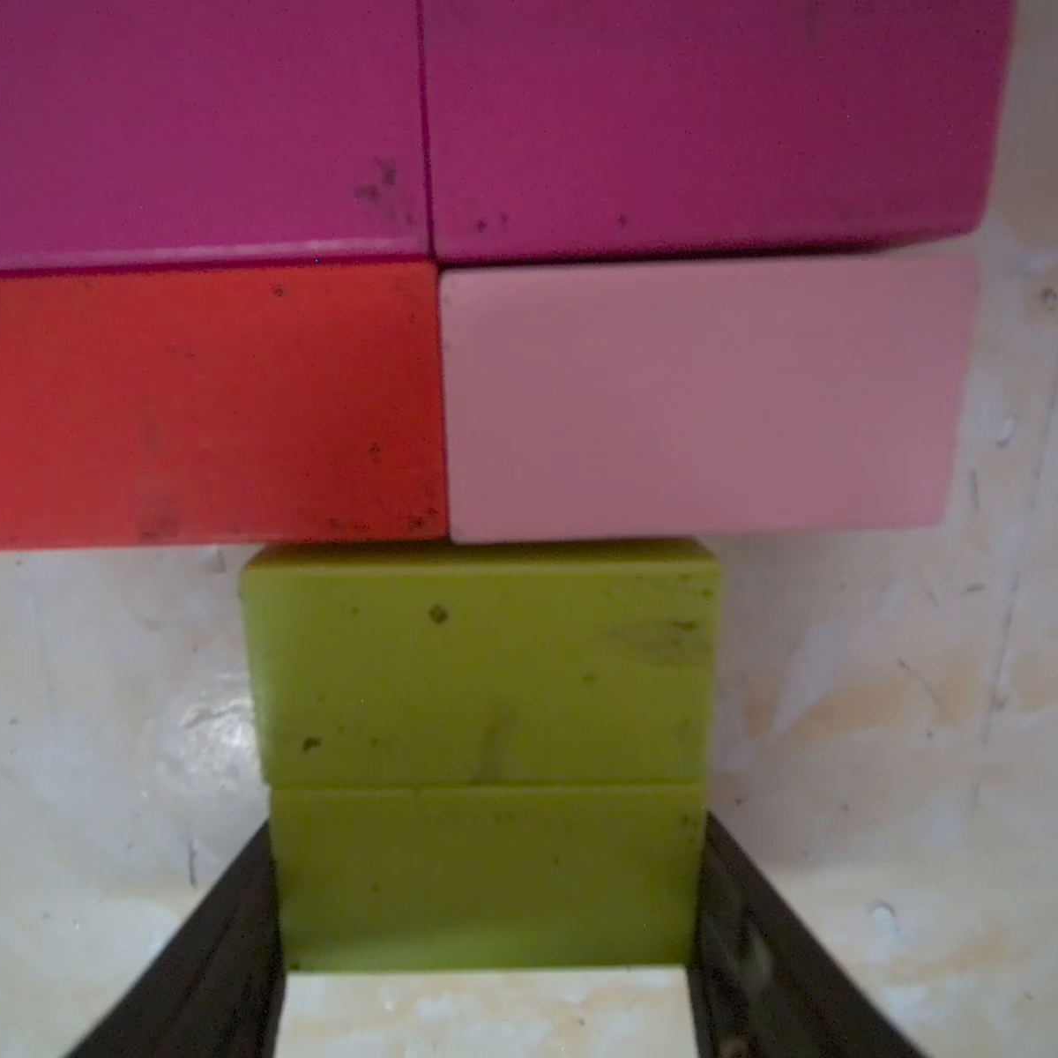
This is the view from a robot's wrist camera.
- the lime brick at (440, 663) distance from lens: 77 millimetres
- required jaw opening for the lime brick at (440, 663): 31 millimetres
- est. length of the lime brick at (440, 663): 60 millimetres
